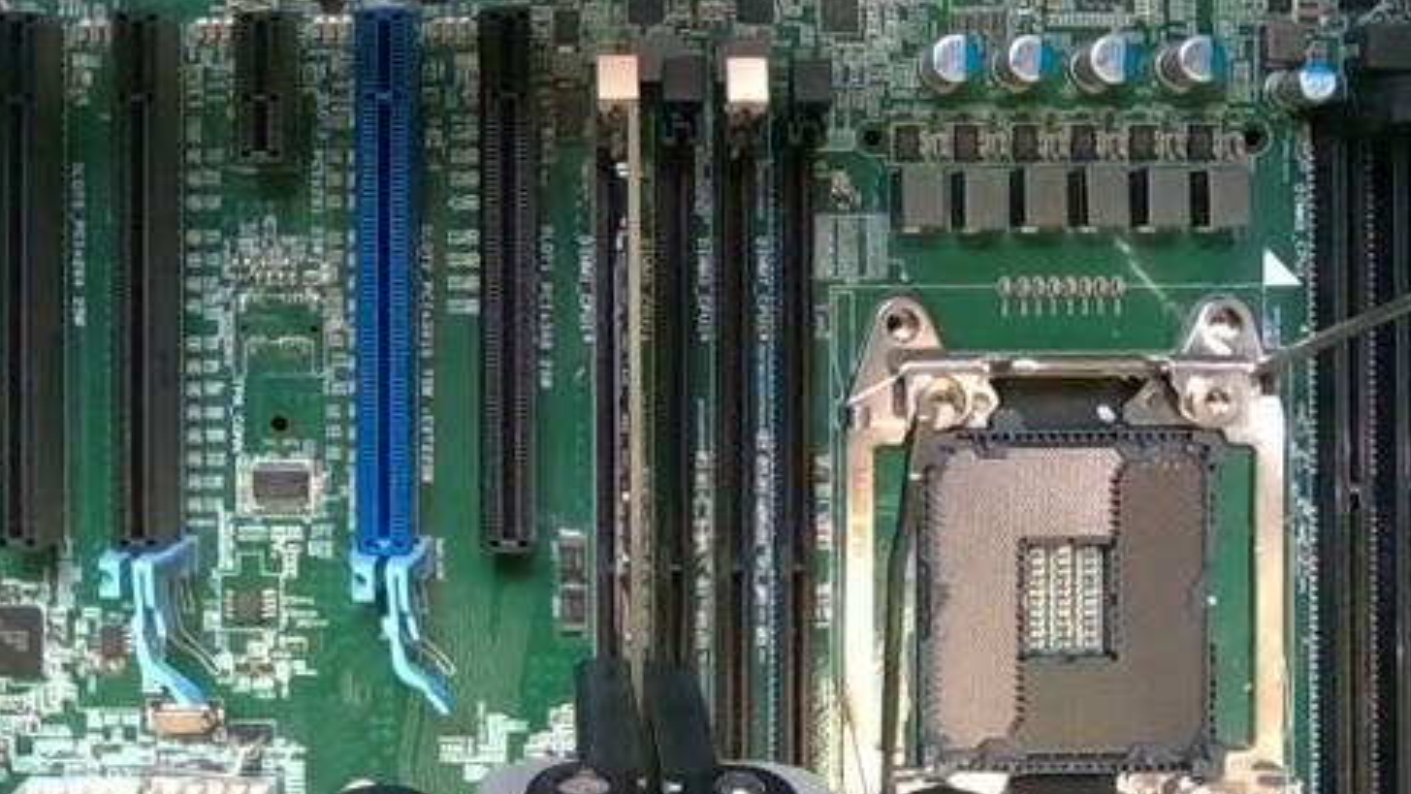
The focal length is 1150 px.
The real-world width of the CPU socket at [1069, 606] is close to 0.049 m.
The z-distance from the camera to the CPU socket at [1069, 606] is 0.196 m.
